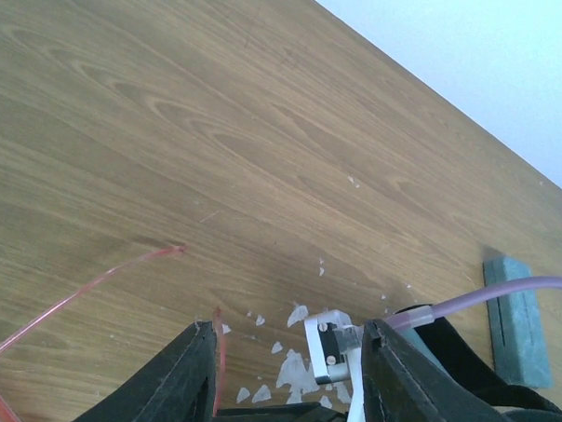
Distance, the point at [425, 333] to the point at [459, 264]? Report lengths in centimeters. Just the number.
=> 15.9
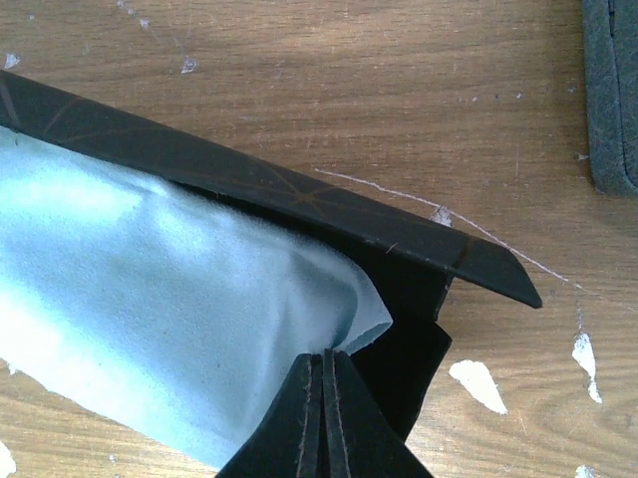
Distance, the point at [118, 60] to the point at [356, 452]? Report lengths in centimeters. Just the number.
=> 14.4
